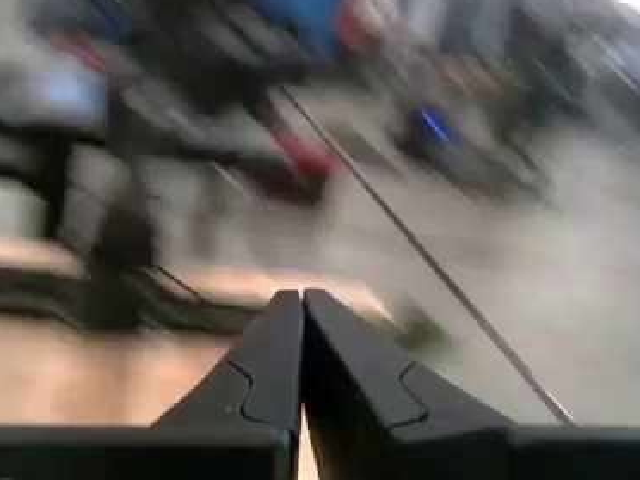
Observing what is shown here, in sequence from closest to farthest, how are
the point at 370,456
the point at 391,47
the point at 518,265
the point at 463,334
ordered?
the point at 370,456 < the point at 463,334 < the point at 518,265 < the point at 391,47

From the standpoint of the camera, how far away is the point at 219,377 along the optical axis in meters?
0.070

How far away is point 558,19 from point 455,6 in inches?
26.97

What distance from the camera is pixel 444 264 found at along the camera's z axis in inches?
122.67

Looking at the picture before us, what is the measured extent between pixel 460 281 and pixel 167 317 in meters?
2.460

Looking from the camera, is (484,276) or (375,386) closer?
(375,386)

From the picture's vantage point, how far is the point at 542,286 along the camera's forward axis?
3.229 m

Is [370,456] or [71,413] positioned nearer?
[370,456]

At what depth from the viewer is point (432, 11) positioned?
12.493 feet

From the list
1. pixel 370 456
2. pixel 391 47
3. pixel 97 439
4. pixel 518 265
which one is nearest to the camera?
pixel 97 439

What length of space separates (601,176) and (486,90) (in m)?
1.052

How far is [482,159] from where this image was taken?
416.1cm

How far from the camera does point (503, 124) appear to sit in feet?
13.524

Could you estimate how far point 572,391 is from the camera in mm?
2479

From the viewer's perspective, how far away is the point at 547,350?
2.673 metres

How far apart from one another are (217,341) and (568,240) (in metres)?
3.723

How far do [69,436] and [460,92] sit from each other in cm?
423.2

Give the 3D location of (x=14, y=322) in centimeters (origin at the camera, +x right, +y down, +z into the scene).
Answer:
(-34.7, 9.5, 60.3)

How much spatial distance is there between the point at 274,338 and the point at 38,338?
60.5 centimetres

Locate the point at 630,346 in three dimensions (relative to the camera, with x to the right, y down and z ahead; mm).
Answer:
(1487, 514, 2935)

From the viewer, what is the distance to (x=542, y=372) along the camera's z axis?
2.518 meters

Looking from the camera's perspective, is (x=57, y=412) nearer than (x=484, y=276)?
Yes

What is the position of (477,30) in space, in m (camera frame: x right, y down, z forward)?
(1.042, -1.412, 3.875)
